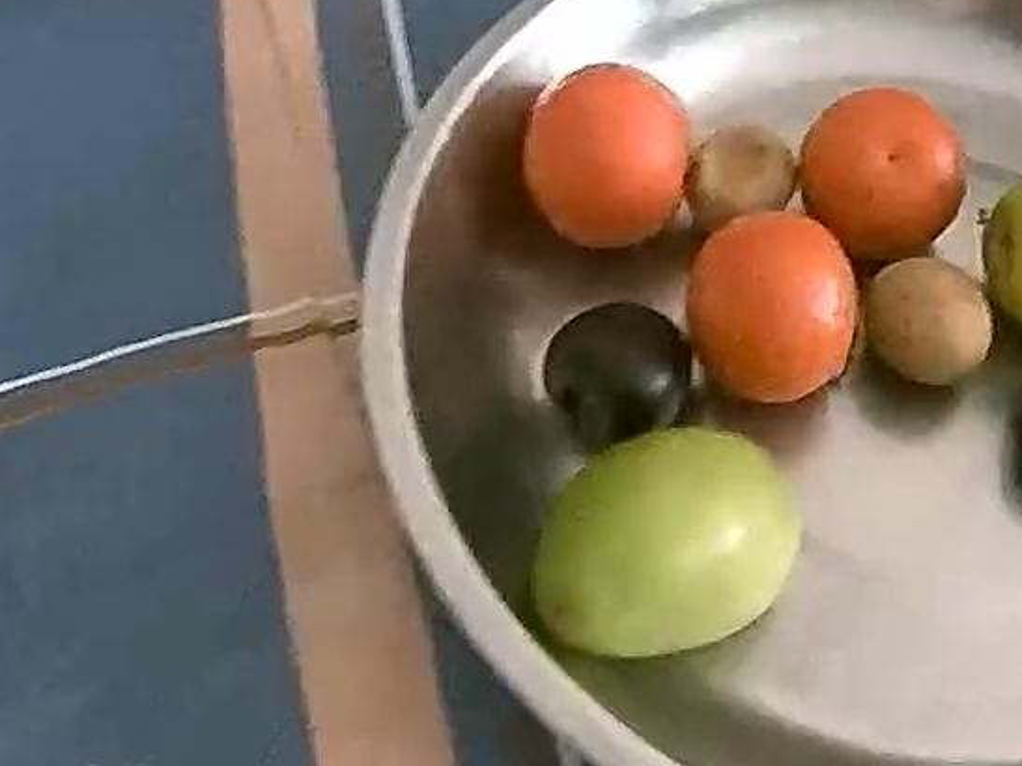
In reality, the green fruit at <669, 542> is 43 millimeters wide.
A string stretched from the green fruit at <669, 542> to the steel bowl at <961, 652> would measure 66 millimeters.
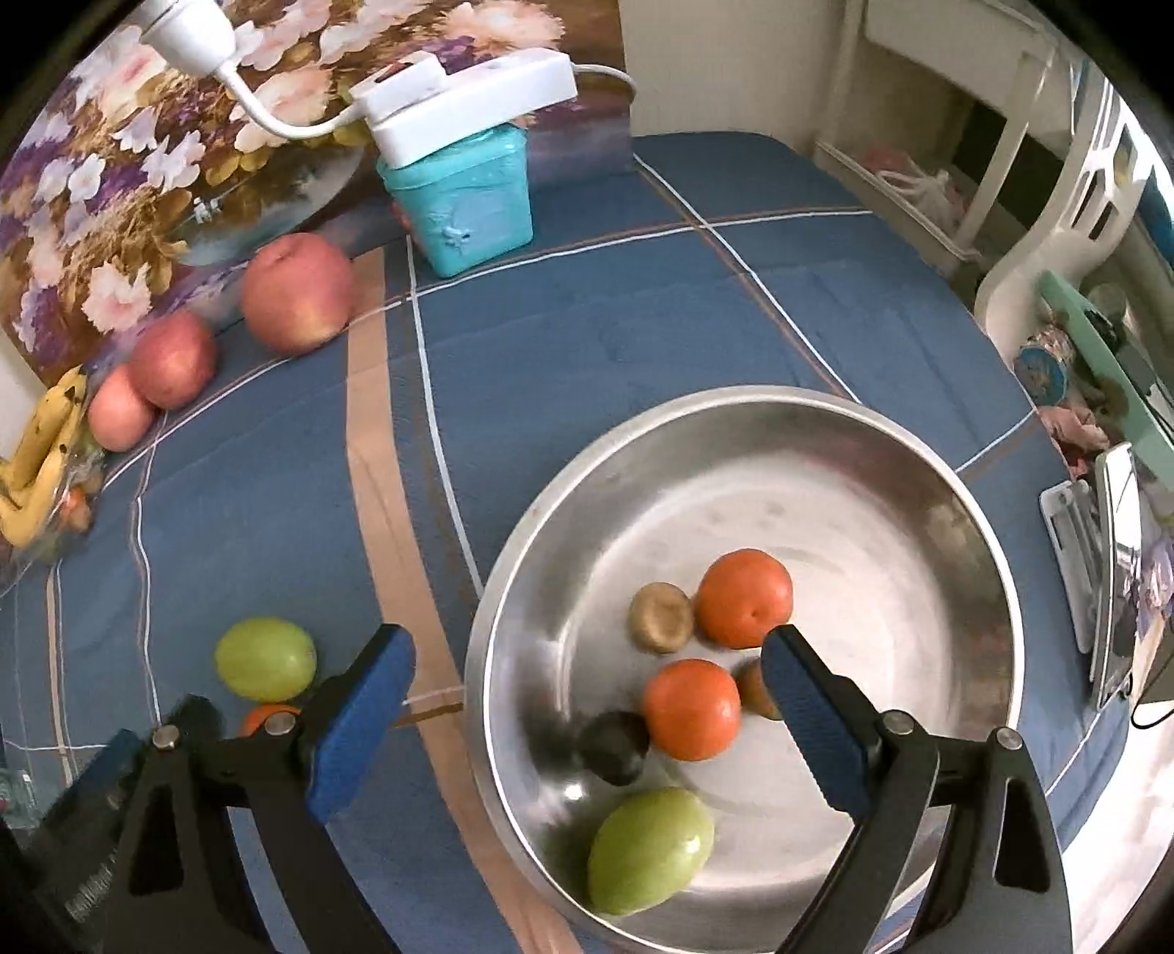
In reality, the small brown round fruit at <658, 614> is 23 millimeters wide.
A string stretched from the steel bowl at <907, 601> to the teal box at <462, 200> would measure 308 millimeters.
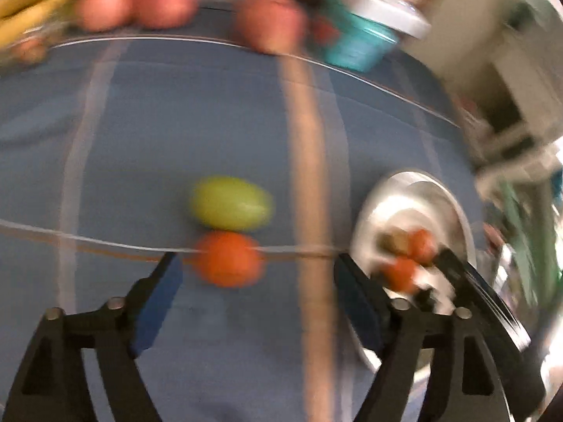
A string stretched from the orange at <228, 259> to the green fruit at <226, 203> would measure 37 millimeters.
